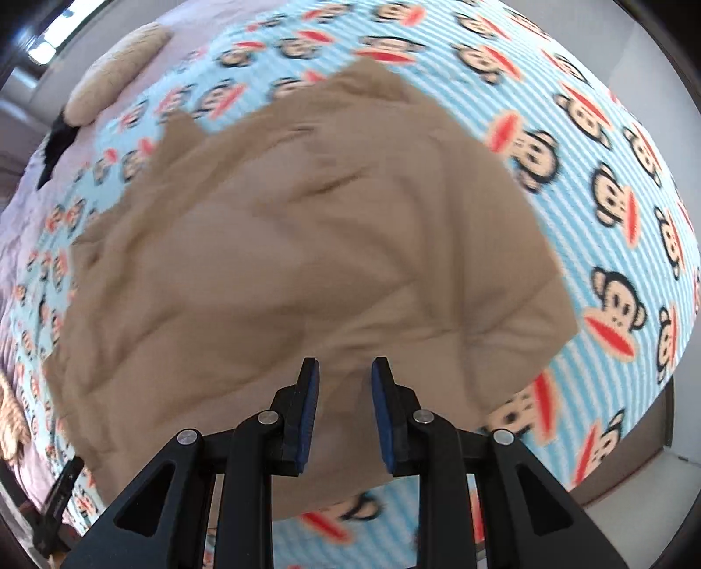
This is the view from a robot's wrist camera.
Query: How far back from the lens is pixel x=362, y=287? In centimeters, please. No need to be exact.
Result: Somewhere near 13 centimeters.
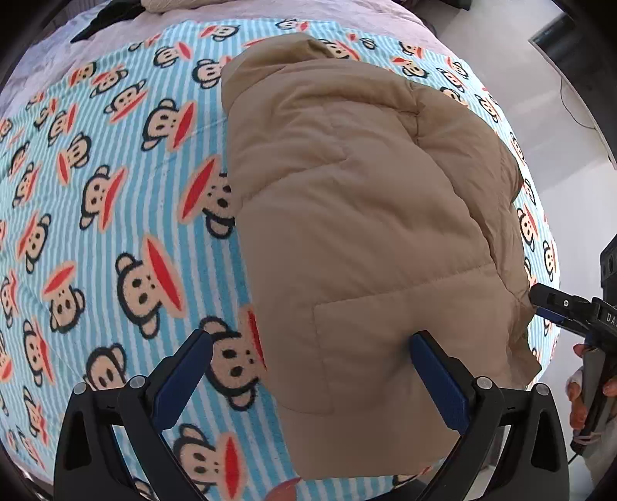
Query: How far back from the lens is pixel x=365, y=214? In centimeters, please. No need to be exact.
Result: Somewhere near 12 centimeters.
